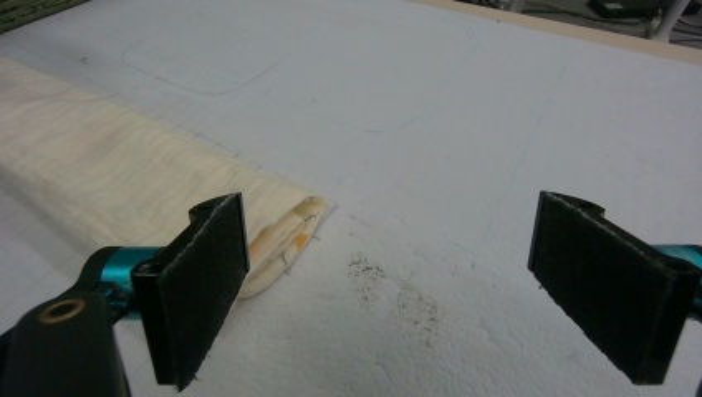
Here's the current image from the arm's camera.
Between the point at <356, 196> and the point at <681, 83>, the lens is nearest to the point at <356, 196>.
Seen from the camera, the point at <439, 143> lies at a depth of 22.8 cm.
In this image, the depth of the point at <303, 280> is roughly 17.0 cm.
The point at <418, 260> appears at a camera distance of 17.4 cm.
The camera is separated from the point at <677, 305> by 6.1 cm.
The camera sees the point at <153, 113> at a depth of 26.3 cm.
